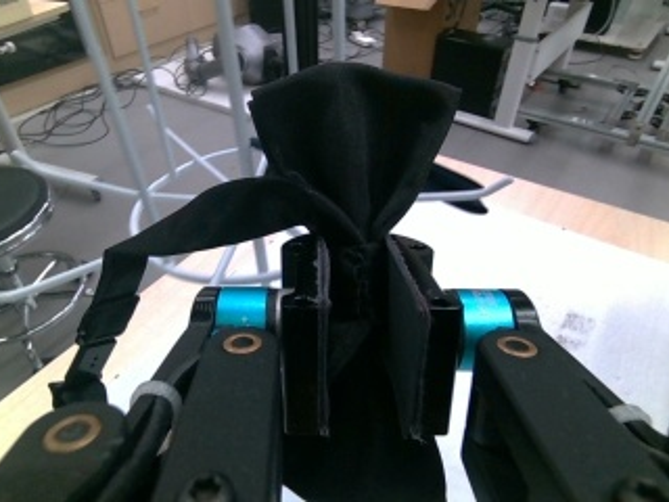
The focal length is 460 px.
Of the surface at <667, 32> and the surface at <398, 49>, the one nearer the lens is the surface at <398, 49>.
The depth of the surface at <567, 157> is 6.2 ft.
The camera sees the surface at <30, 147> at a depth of 6.3 ft.
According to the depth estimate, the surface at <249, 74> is 7.6 ft from the camera.
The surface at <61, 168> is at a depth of 5.5 ft.
